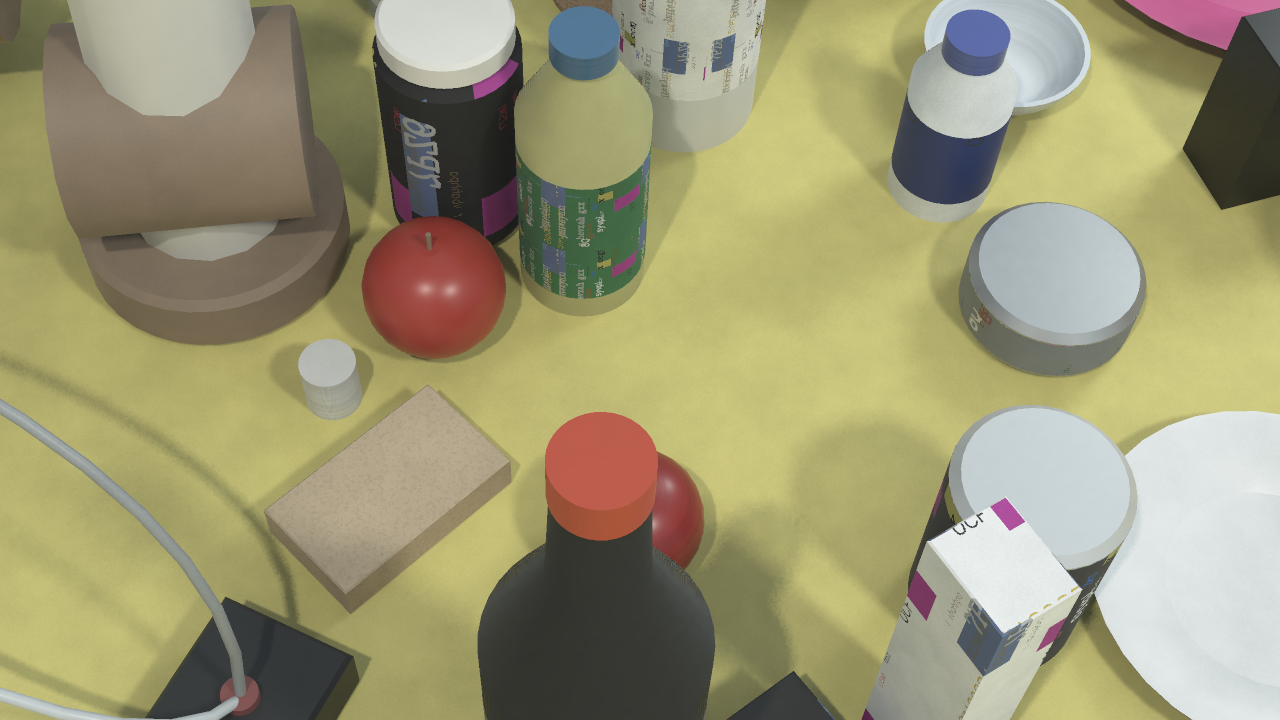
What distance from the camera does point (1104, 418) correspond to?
2.724 feet

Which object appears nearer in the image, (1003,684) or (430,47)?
(1003,684)

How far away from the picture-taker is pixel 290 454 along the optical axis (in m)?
0.806

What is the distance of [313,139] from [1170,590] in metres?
0.448

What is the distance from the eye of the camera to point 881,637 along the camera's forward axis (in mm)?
765

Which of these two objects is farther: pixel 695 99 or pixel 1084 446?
pixel 695 99

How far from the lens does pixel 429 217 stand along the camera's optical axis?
0.815 meters

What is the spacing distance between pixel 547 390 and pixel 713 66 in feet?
0.592

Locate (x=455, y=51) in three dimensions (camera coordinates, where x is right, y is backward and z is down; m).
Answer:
(-0.080, -0.763, -0.134)

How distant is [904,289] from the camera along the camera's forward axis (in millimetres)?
868

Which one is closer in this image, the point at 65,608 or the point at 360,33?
the point at 65,608

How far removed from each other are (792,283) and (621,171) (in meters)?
0.137

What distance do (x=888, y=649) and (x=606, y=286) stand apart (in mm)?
250

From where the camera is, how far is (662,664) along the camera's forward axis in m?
0.528

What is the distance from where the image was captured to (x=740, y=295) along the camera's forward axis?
86.3 cm

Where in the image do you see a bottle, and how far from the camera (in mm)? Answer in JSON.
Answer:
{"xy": [954, 120], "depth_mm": 828}

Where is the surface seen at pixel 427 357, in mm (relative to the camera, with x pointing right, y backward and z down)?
(-99, -815, -1)

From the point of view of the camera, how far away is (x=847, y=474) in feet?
2.655
